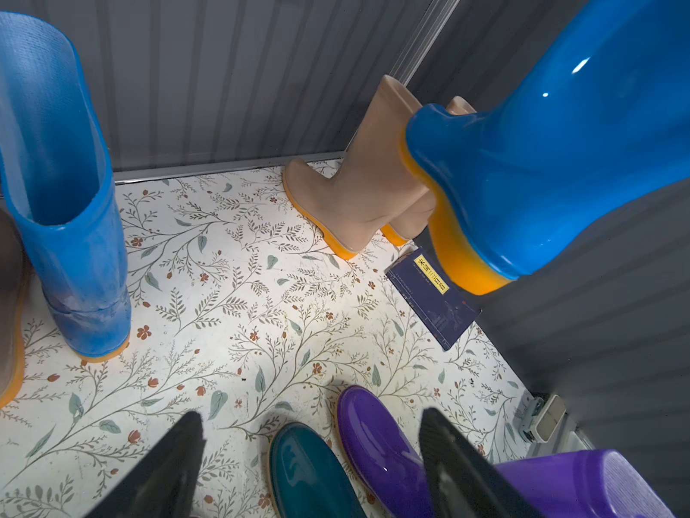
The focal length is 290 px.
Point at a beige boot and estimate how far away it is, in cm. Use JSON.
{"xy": [354, 202], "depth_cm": 50.7}
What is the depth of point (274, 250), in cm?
52.5
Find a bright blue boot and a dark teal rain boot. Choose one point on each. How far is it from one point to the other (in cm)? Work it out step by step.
Bright blue boot: at (89, 277), depth ≈ 17.9 cm
Dark teal rain boot: at (311, 486), depth ≈ 31.3 cm
Offset in the image plane ≈ 25.9 cm
Depth offset = 31.3 - 17.9 = 13.4 cm
Straight-line distance = √(offset in the image plane² + depth offset²) = √(25.9² + 13.4²) = 29.2 cm
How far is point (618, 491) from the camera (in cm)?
19.1
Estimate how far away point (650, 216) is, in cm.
46.1
